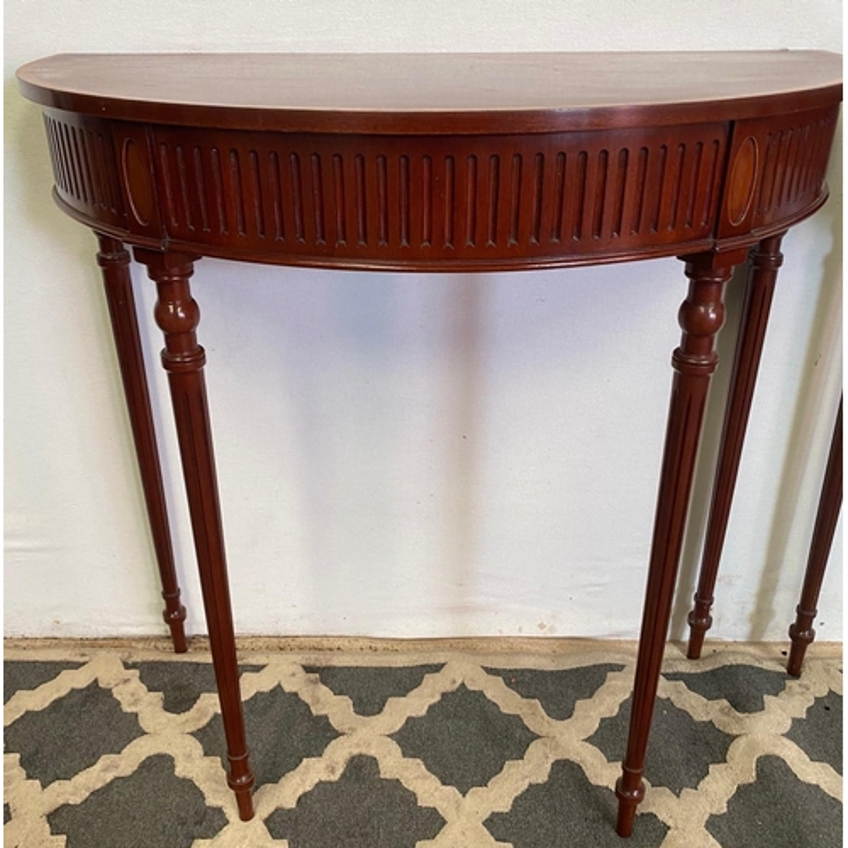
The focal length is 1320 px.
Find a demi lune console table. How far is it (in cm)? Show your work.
Pixel: (440, 214)
Edges: (60, 200), (806, 214)
Size in the image = sqrt((806 - 60)^2 + (214 - 200)^2) = 746 px
Actual size ≈ 69.7 cm
Distance = focal length * actual size / size in the image = 1320 * 69.7 / 746 = 123.3 cm
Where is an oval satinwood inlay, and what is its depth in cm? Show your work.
Pixel: (742, 180)
Edges: (735, 226), (750, 136)
Size in the image = sqrt((750 - 735)^2 + (226 - 136)^2) = 91 px
Actual size ≈ 8.6 cm
Distance = focal length * actual size / size in the image = 1320 * 8.6 / 91 = 124.7 cm
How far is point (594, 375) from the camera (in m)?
1.756
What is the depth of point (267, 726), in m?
1.794
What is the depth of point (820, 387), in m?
1.770
